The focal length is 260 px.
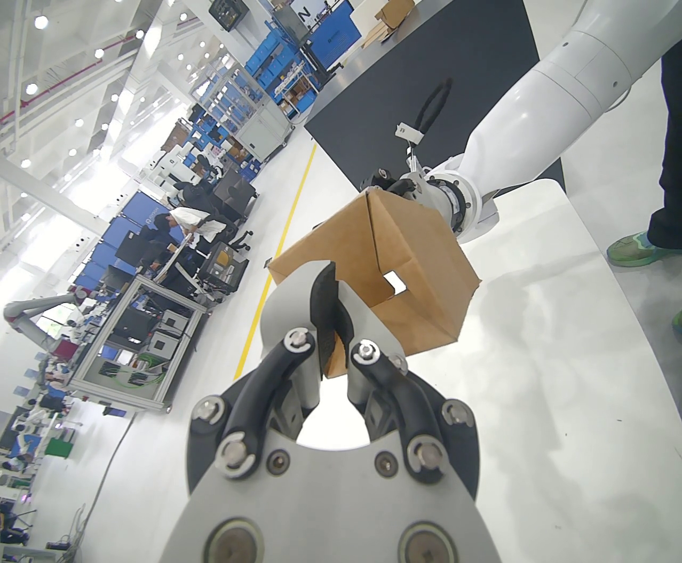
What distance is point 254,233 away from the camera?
11.847 ft

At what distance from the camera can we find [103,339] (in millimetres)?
2287

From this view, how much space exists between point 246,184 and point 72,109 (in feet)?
13.247

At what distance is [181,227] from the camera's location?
306.2 cm

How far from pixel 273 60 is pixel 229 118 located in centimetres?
145.6

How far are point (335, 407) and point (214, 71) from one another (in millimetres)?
6651

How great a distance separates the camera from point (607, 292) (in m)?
0.315

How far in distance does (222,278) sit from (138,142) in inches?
207.38

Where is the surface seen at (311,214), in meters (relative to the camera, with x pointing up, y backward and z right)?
(0.705, -2.678, -0.304)

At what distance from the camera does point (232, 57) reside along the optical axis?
16.193ft

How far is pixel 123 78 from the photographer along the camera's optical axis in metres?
4.915

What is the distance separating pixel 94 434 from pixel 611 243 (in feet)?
20.916

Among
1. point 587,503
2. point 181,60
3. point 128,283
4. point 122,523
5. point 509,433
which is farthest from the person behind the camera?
point 181,60

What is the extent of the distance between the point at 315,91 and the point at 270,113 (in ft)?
3.961

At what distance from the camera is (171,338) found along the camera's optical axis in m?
2.665

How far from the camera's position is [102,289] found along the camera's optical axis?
281.8 cm

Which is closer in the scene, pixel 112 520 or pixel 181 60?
pixel 112 520

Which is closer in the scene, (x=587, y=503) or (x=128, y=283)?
(x=587, y=503)

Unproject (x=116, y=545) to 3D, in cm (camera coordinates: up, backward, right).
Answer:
(-230.3, -183.4, -195.5)

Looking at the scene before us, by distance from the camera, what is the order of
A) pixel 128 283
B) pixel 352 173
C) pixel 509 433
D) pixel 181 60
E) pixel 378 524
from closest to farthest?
pixel 378 524, pixel 509 433, pixel 352 173, pixel 128 283, pixel 181 60

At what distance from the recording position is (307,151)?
409.3 cm

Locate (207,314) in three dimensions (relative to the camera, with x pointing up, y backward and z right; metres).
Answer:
(-0.416, -3.122, -1.674)
